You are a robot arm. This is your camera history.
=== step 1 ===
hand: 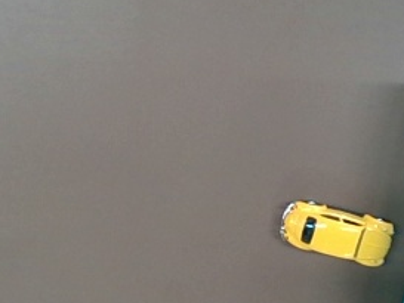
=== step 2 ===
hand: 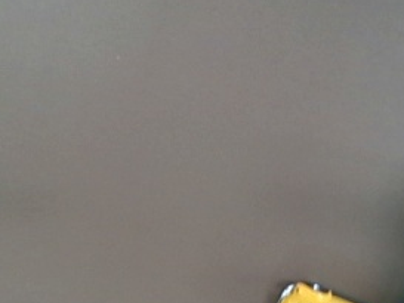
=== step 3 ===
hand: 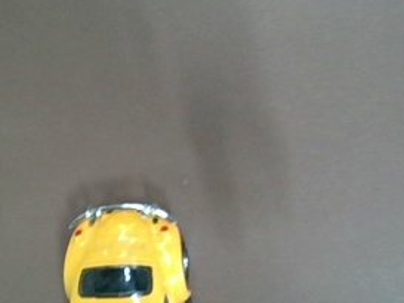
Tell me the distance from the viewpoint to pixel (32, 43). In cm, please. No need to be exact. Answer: 22
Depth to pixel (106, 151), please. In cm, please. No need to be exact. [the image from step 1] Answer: 57
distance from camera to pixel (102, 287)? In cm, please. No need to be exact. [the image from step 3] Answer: 20
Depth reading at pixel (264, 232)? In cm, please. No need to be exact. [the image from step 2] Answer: 48
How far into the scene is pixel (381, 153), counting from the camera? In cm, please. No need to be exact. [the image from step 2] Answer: 46
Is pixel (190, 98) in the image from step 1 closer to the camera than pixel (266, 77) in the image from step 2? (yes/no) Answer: no
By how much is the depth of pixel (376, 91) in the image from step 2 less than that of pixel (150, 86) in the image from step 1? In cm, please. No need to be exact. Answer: 10
